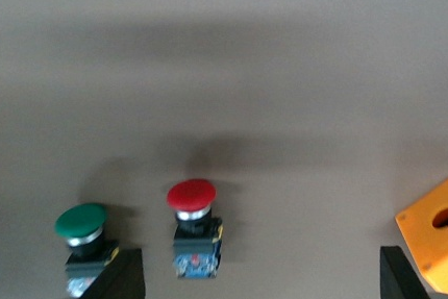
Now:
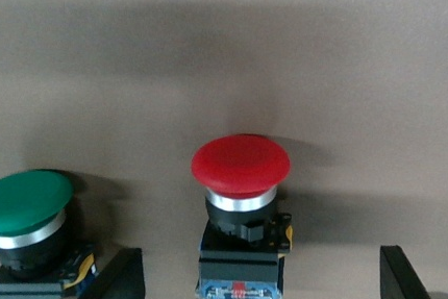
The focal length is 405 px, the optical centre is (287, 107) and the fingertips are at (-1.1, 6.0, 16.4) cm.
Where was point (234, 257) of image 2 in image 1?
[190, 242]
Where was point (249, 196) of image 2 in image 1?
[196, 210]
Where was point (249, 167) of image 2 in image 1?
[195, 196]
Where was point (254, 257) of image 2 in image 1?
[199, 242]
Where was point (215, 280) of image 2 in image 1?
[182, 255]
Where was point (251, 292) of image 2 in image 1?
[201, 260]
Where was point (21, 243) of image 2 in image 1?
[81, 242]
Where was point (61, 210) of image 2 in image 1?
[101, 225]
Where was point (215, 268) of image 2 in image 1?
[181, 249]
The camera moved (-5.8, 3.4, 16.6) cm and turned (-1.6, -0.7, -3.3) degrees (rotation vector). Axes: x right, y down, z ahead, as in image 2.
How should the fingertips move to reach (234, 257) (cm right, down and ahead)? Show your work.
In image 1: (190, 242)
Lens distortion: small
Without the rotation = (190, 242) rotated by (1.6, 0.7, 3.3) degrees = (189, 224)
Disparity in x = 189 - 234 = -45 px
Pixels from centre = 189 - 287 = -98 px
Depth = (focal length · move right - pixels from centre · move ahead) / disparity = (405 · (-5.8) - (-98) · 16.6) / (-45) = (-2349 - (-1626.8)) / (-45) = -722.2 / (-45) = 16.0 cm
Right of the camera = (x - centre x) · depth / focal length = (234 - 287) · 16.0 / 405 = -2.1 cm
Down from the camera = (y - centre y) · depth / focal length = (257 - 107) · 16.0 / 405 = 5.9 cm
Offset = (right, down, depth) - fingertips = (-2.1, 5.9, 16.0) - (-1.1, 6.0, 16.4) = (-1.0, -0.1, -0.4) cm
Would closing now pinch that exact spot? yes
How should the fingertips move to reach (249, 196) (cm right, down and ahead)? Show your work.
In image 1: (196, 210)
Lens distortion: small
Without the rotation = (196, 210) rotated by (1.6, 0.7, 3.3) degrees = (196, 193)
Disparity in x = 196 - 249 = -53 px
Pixels from centre = 196 - 287 = -91 px
Depth = (focal length · move right - pixels from centre · move ahead) / disparity = (405 · (-5.8) - (-91) · 16.6) / (-53) = (-2349 - (-1510.6)) / (-53) = -838.4 / (-53) = 15.8 cm
Right of the camera = (x - centre x) · depth / focal length = (249 - 287) · 15.8 / 405 = -1.5 cm
Down from the camera = (y - centre y) · depth / focal length = (196 - 107) · 15.8 / 405 = 3.5 cm
Offset = (right, down, depth) - fingertips = (-1.5, 3.5, 15.8) - (-1.1, 6.0, 16.4) = (-0.4, -2.5, -0.6) cm
Would closing now pinch that exact spot? no
